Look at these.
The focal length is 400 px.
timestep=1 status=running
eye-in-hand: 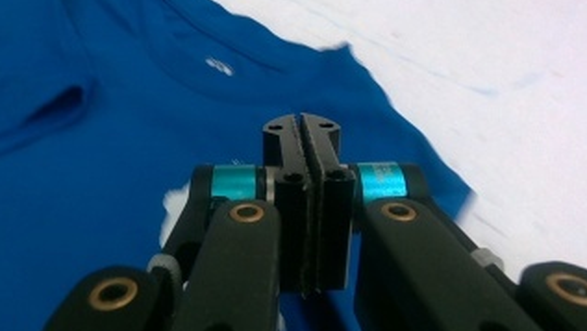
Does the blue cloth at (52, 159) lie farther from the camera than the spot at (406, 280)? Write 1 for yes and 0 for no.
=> 1
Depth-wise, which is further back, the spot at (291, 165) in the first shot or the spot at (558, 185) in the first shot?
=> The spot at (558, 185) in the first shot
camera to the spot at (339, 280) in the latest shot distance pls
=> Approx. 9.7 centimetres
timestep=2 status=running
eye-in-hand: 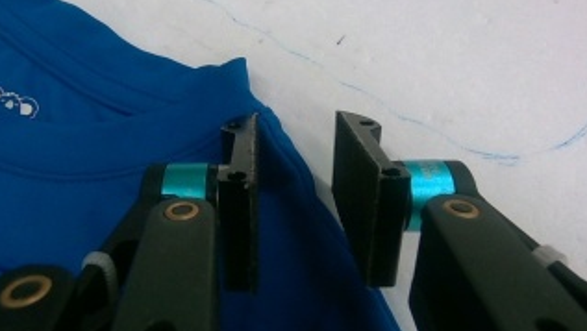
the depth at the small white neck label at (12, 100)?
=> Approx. 11.6 centimetres
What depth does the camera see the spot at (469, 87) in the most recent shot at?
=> Approx. 12.7 centimetres
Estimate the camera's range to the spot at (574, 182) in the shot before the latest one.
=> Approx. 19.9 centimetres
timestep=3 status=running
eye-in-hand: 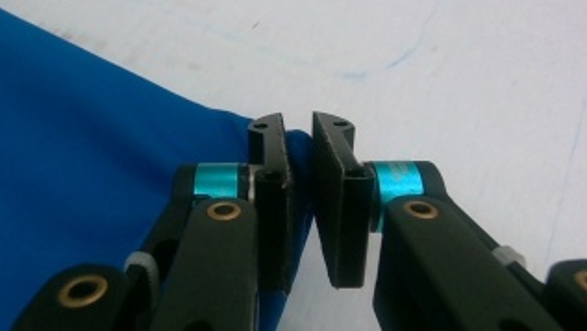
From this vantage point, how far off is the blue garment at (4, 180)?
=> Approx. 15.1 centimetres
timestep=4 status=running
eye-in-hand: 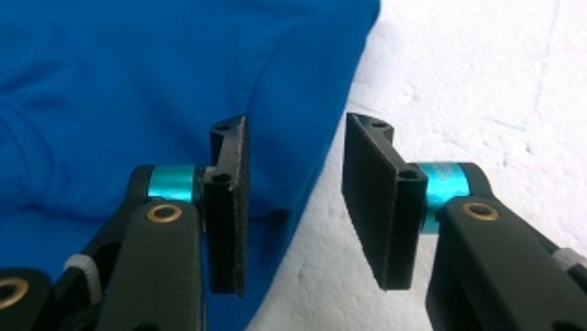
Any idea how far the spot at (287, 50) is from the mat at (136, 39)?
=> Approx. 7.3 centimetres
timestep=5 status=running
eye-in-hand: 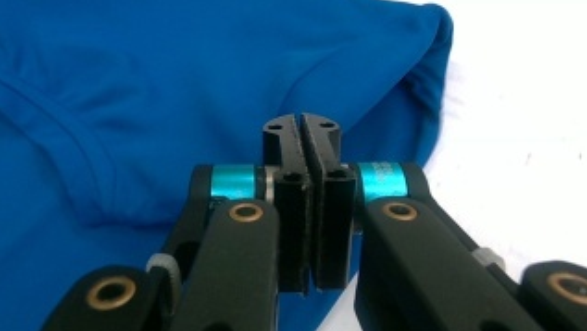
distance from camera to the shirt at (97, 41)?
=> Approx. 20.2 centimetres
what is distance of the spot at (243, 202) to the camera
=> Approx. 7.9 centimetres
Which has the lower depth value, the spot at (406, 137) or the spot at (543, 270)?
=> The spot at (543, 270)
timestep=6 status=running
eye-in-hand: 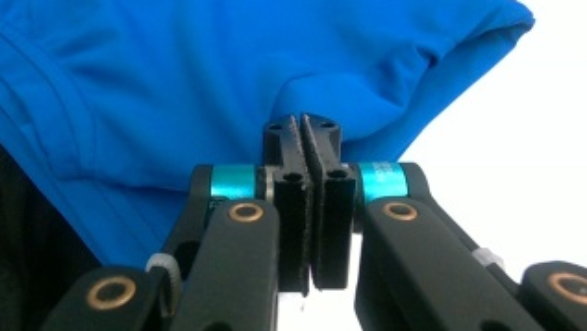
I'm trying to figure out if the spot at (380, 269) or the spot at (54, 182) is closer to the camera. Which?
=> The spot at (380, 269)
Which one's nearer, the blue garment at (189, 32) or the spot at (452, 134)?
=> The blue garment at (189, 32)
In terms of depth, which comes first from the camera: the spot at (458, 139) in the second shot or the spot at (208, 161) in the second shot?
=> The spot at (208, 161) in the second shot
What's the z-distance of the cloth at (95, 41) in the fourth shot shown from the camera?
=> Approx. 18.3 centimetres
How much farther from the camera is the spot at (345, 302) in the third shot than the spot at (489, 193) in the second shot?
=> 2.1 centimetres
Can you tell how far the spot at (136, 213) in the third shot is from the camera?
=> Approx. 14.9 centimetres
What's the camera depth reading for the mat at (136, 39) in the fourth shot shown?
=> Approx. 18.3 centimetres
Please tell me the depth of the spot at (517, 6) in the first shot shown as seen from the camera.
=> Approx. 24.4 centimetres
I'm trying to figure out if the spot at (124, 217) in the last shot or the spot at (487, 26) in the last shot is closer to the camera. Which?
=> The spot at (124, 217) in the last shot
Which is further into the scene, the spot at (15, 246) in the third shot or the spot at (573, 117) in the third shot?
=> The spot at (573, 117) in the third shot
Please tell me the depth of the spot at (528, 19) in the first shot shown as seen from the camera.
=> Approx. 24.0 centimetres
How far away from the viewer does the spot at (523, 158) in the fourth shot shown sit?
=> Approx. 14.4 centimetres
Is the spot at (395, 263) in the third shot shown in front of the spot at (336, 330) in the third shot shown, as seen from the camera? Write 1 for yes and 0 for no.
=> 1
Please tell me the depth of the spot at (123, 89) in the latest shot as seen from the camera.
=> Approx. 17.2 centimetres
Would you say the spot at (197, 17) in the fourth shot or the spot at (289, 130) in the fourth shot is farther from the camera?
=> The spot at (197, 17) in the fourth shot
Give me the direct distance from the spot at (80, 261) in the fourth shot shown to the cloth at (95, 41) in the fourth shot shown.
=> Approx. 15.2 centimetres
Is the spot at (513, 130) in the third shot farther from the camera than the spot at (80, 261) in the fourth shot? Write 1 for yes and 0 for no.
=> 1
